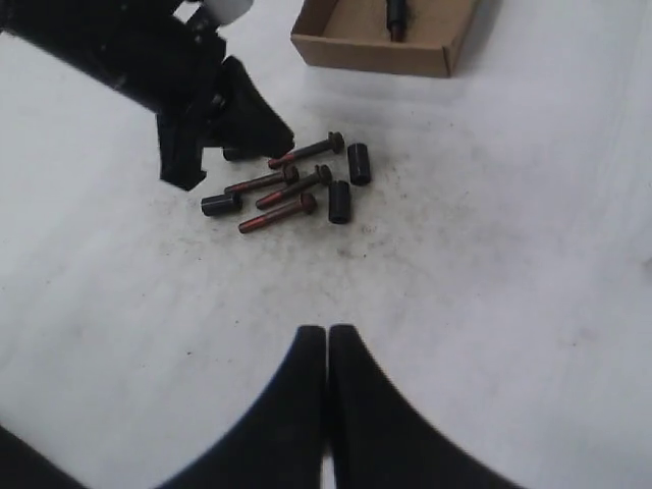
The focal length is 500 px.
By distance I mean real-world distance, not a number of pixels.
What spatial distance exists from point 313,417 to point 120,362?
0.412 meters

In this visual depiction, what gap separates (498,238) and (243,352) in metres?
0.218

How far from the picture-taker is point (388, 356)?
0.364 m

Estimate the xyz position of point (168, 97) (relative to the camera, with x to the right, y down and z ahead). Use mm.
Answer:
(-97, -77, 306)

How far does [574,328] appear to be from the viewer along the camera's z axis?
0.332 m

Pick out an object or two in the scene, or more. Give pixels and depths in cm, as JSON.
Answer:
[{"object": "box", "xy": [367, 56], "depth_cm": 45.8}]

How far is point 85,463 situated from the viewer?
0.410 metres

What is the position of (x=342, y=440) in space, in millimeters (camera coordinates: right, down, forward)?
(3, 36, 82)

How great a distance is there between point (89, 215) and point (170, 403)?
0.751 ft

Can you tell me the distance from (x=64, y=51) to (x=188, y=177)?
0.093 meters

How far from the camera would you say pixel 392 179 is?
42.3 cm

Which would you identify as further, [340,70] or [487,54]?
[340,70]

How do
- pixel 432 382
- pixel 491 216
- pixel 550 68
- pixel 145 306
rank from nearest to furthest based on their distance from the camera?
1. pixel 432 382
2. pixel 491 216
3. pixel 550 68
4. pixel 145 306

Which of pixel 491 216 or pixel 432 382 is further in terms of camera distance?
pixel 491 216

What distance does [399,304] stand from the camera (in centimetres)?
37.7

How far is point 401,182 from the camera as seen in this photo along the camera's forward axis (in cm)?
41.9

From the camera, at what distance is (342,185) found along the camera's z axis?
0.420 m

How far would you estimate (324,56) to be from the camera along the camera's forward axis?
19.06 inches
